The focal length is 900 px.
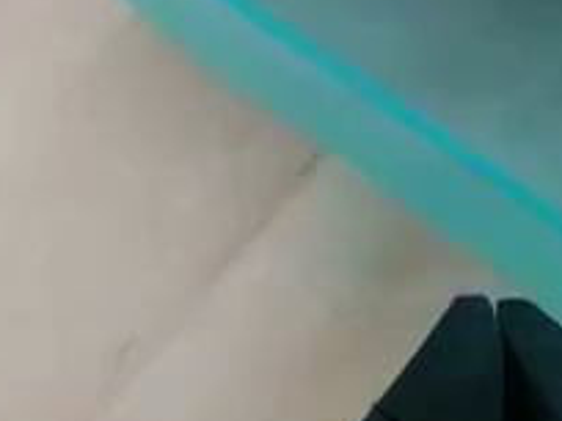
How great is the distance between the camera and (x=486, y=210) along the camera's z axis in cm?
16.7

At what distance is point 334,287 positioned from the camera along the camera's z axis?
6.49 inches

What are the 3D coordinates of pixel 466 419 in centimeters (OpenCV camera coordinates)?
(1.6, 1.7, 7.3)

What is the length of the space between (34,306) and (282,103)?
57 mm

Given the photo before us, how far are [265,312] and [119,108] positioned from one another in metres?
0.046

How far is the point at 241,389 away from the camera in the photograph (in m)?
0.161

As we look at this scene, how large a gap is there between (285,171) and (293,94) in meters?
0.015

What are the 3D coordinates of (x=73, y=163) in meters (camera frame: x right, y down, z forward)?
(-0.037, -0.009, 0.168)

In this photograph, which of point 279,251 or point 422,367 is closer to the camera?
point 422,367

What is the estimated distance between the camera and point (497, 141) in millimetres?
170

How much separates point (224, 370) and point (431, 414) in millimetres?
91

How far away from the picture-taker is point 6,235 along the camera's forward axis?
166mm

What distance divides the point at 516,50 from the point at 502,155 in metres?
0.022

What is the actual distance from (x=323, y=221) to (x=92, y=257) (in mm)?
42

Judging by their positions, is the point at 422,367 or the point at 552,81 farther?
the point at 552,81

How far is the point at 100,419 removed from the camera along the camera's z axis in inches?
6.30

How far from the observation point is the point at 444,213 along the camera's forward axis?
16.8cm

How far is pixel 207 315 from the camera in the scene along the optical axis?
6.44 inches

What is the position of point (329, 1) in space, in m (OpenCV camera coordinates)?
(0.010, -0.041, 0.175)

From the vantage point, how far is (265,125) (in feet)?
0.559
